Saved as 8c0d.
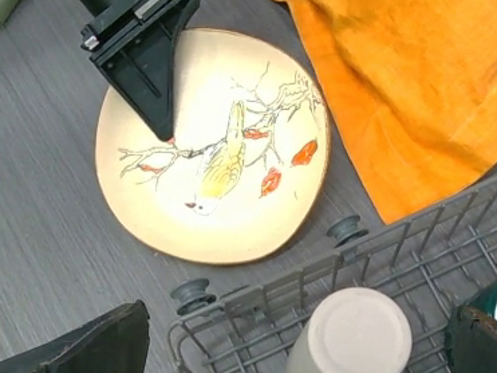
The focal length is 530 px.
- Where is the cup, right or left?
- Right.
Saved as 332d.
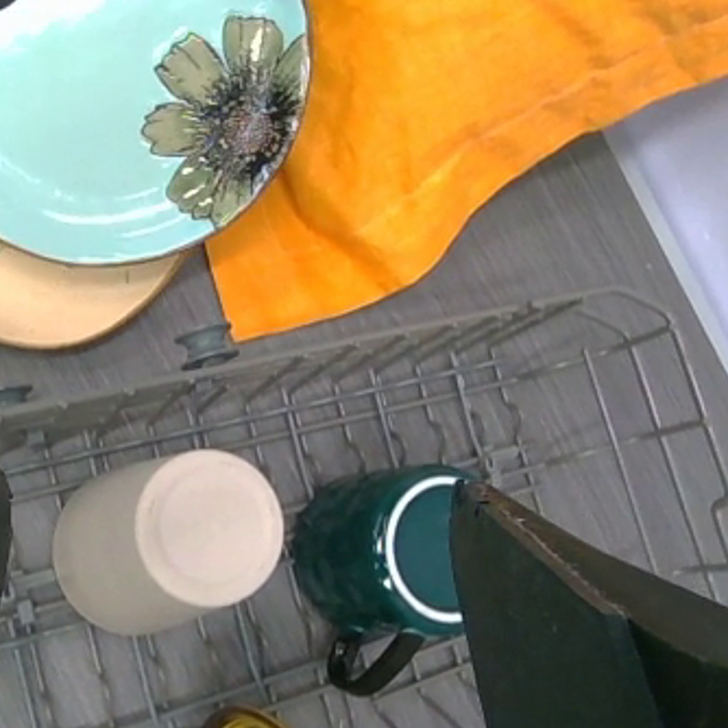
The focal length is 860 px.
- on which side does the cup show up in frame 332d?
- Left.
